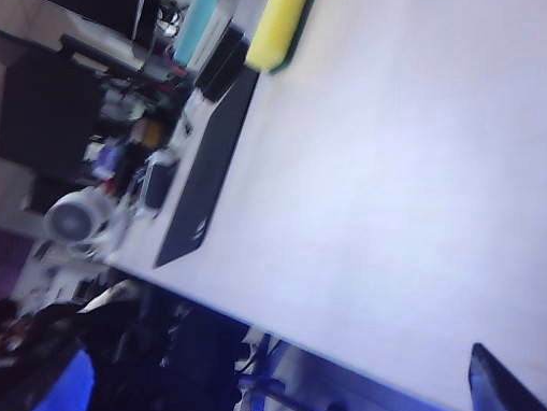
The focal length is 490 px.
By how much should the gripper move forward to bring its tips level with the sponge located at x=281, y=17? Still 39.5 cm.
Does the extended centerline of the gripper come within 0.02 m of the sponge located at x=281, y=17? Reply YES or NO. NO.
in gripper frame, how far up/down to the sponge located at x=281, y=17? You'd move 4.5 cm down.
